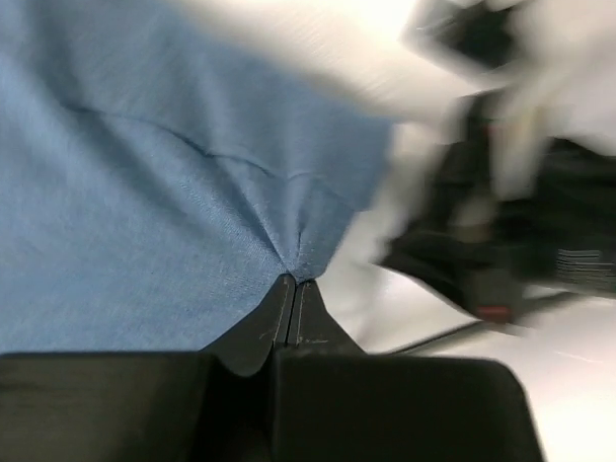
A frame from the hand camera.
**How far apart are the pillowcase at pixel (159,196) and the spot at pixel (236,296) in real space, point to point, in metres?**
About 0.100 metres.

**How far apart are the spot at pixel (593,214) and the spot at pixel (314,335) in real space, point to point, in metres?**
About 0.115 metres.

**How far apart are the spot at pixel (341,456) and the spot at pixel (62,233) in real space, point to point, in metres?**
About 0.362 metres.

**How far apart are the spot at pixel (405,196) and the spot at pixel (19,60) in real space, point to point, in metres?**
About 0.317 metres.

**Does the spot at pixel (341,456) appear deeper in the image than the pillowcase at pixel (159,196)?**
Nope.

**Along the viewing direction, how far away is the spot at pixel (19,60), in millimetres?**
It's roughly 304 millimetres from the lens.

